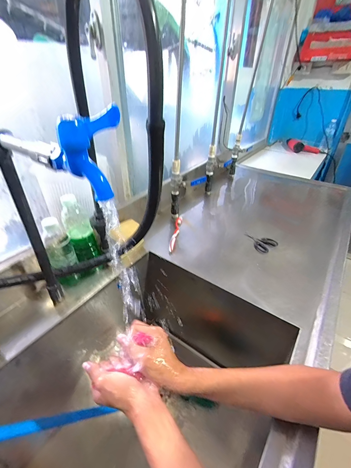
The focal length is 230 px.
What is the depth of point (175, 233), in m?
0.747
